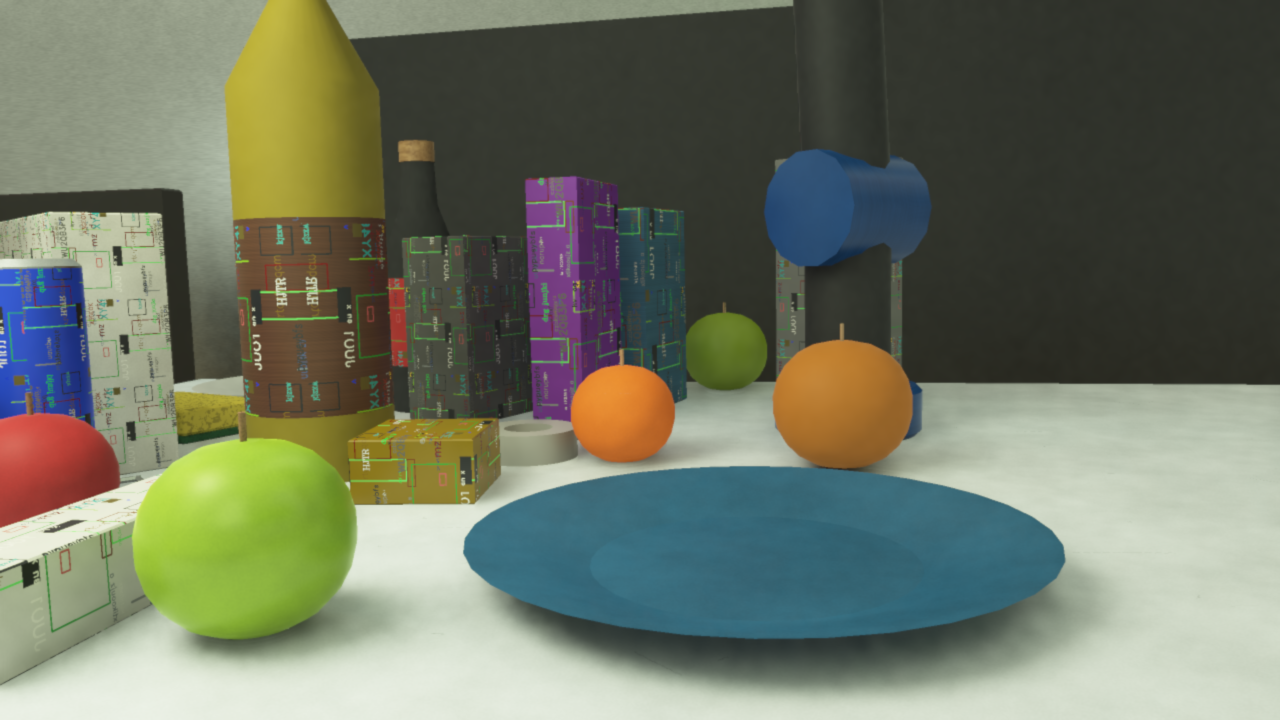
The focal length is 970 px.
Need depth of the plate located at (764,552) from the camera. 16.0 in.
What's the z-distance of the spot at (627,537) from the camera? About 17.0 in.
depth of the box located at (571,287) It's roughly 26.8 in from the lens.
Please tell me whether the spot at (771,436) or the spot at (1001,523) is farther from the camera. Probably the spot at (771,436).
